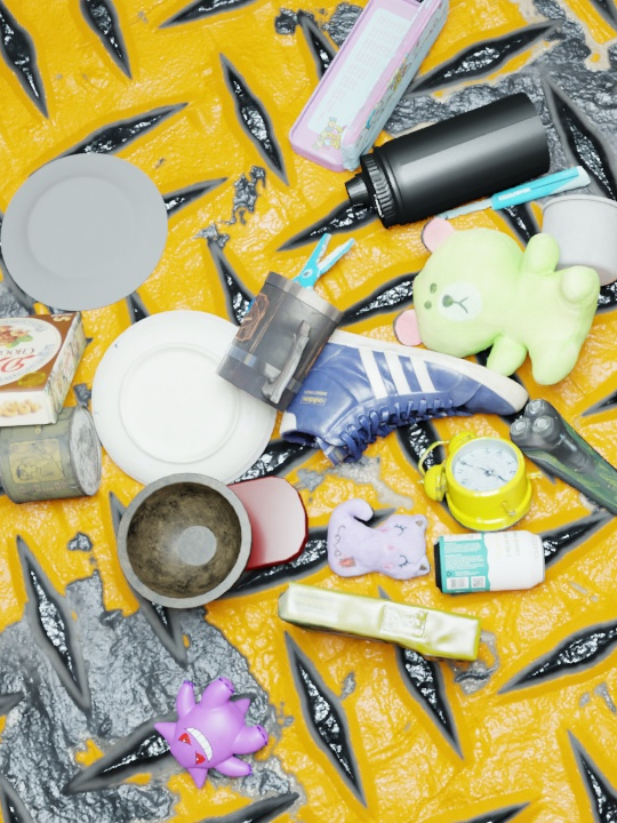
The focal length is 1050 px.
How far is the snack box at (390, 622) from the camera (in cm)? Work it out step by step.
Opposite edges: (278, 601), (478, 641)
True size ≈ 18.4 cm
Size in pixels = sqrt((478 - 278)^2 + (641 - 601)^2) = 204 px
Depth = focal length * true size / size in pixels = 1050 * 18.4 / 204 = 94.7 cm
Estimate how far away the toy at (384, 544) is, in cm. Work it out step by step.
Opposite edges: (327, 538), (426, 538)
True size ≈ 9.5 cm
Size in pixels = 426 - 327 = 99 px
Depth = focal length * true size / size in pixels = 1050 * 9.5 / 99 = 100.8 cm
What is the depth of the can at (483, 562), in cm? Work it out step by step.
Opposite edges: (435, 565), (544, 559)
True size ≈ 10.3 cm
Size in pixels = sqrt((544 - 435)^2 + (565 - 559)^2) = 109 px
Depth = focal length * true size / size in pixels = 1050 * 10.3 / 109 = 99.2 cm
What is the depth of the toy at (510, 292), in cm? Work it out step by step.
Opposite edges: (417, 274), (591, 325)
True size ≈ 17.6 cm
Size in pixels = sqrt((591 - 417)^2 + (325 - 274)^2) = 181 px
Depth = focal length * true size / size in pixels = 1050 * 17.6 / 181 = 102.1 cm
